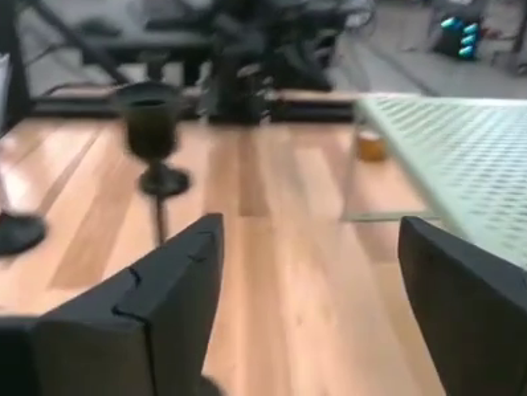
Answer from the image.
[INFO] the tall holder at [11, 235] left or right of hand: left
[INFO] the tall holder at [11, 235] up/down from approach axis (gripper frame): 16.4 centimeters down
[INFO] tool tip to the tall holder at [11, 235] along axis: 27.6 centimeters
